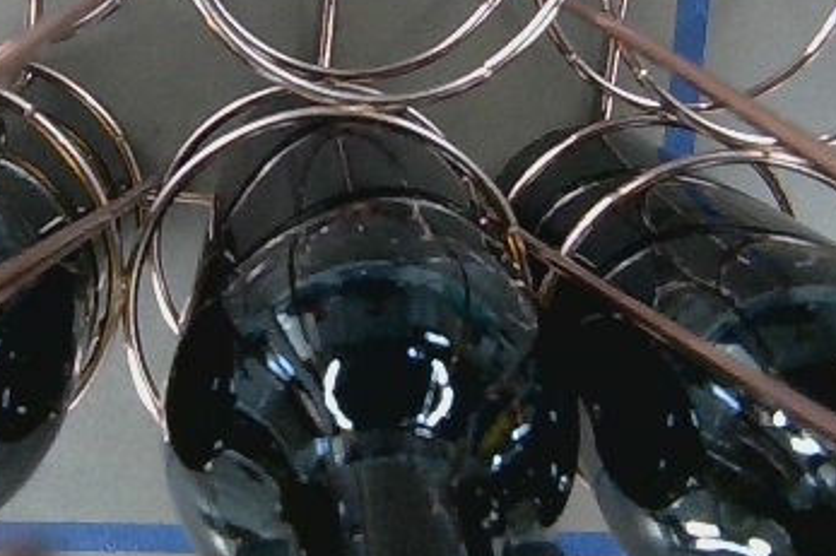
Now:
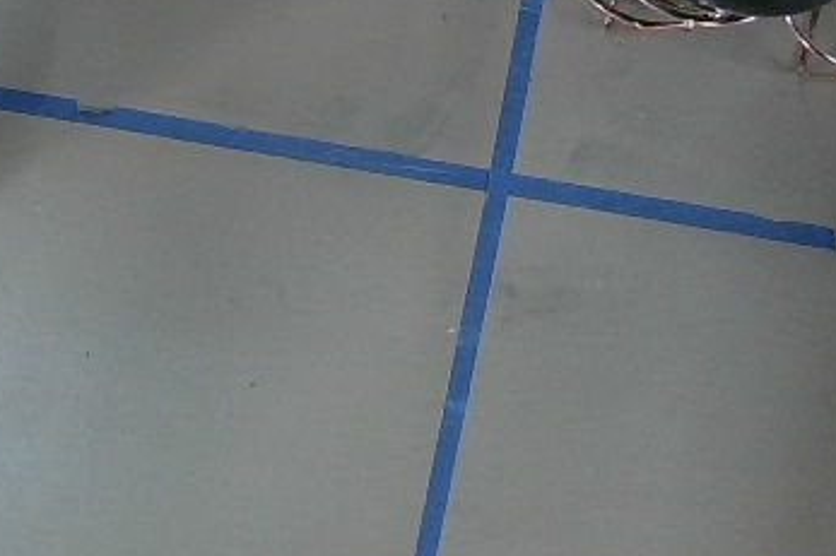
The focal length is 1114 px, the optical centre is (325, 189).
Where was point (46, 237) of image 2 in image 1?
out of view
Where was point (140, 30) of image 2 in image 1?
out of view
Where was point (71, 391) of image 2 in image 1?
out of view
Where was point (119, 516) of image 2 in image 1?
out of view
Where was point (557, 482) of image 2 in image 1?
out of view
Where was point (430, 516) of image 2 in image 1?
out of view
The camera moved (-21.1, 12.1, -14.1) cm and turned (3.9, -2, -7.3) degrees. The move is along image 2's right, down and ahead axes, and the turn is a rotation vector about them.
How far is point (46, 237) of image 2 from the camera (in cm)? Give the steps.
Match in image 1: out of view, so can't triangulate
Estimated depth ≈ 49.7 cm
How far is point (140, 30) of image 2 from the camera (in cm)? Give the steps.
Match in image 1: out of view, so can't triangulate
Estimated depth ≈ 48.7 cm
